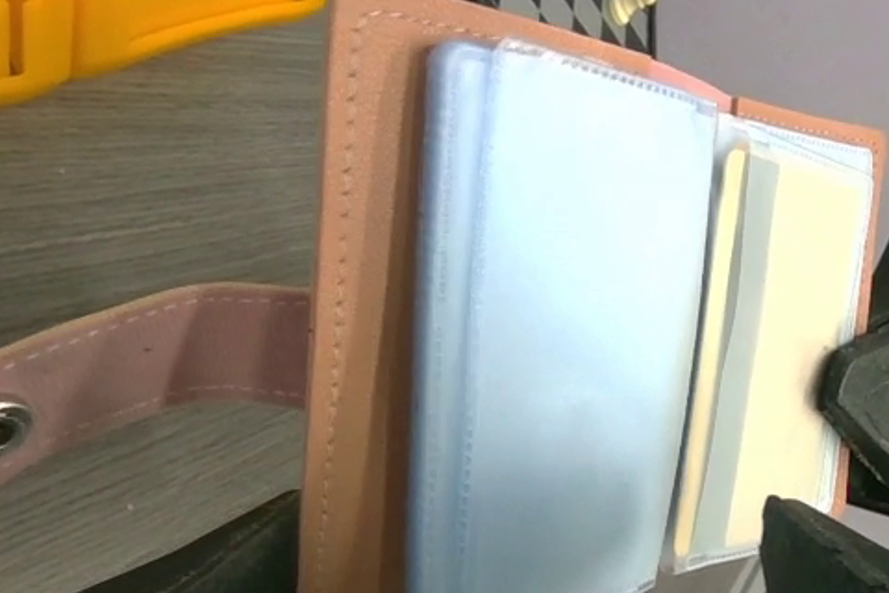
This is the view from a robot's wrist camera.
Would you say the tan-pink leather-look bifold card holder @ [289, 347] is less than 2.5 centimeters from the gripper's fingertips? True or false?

false

